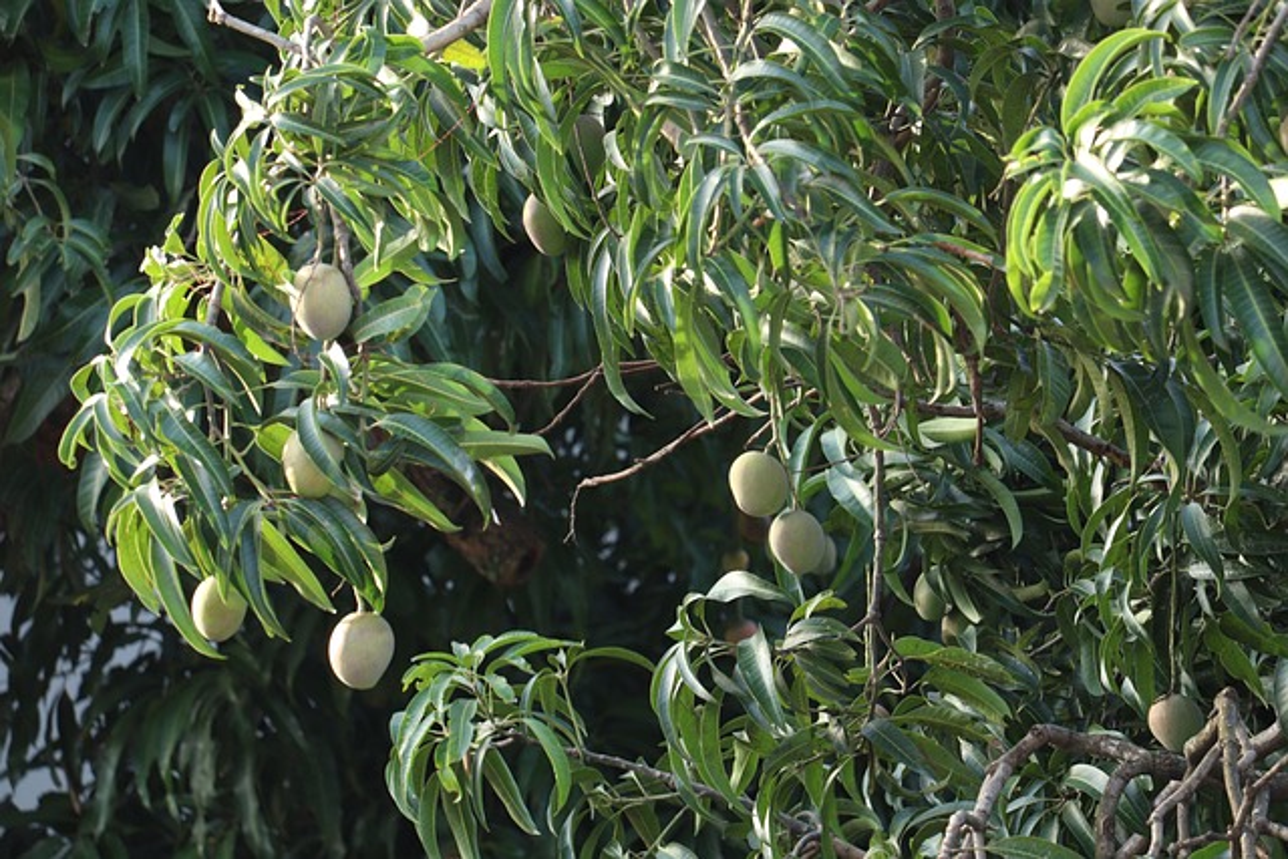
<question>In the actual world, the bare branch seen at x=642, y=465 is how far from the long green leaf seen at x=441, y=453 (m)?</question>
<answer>0.61 meters</answer>
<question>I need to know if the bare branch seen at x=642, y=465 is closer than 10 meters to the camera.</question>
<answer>yes</answer>
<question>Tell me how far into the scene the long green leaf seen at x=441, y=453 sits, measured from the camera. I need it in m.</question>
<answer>4.10 meters</answer>
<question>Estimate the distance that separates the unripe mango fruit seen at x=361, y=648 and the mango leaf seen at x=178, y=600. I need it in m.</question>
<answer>0.33 meters</answer>
